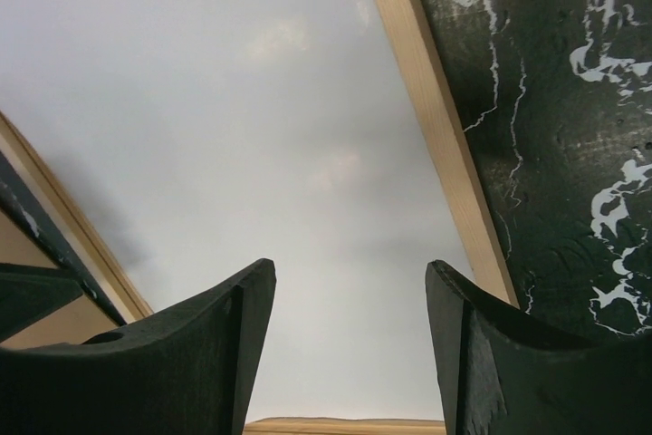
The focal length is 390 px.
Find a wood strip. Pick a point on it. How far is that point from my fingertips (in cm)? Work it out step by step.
Where the fingertips would meet: pixel (347, 268), depth ≈ 14.9 cm
Wood strip: pixel (436, 130), depth ≈ 19.8 cm
Ahead = object depth - fingertip depth = 19.8 - 14.9 = 4.9 cm
Right of the fingertips ≈ 4.2 cm
Down from the fingertips ≈ -6.3 cm
Total distance = sqrt(ahead^2 + right^2 + down^2) = sqrt(4.9^2 + 4.2^2 + (-6.3)^2) = 9.0 cm
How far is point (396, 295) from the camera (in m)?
0.26
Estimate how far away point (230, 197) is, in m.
0.27
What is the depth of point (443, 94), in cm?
18.8
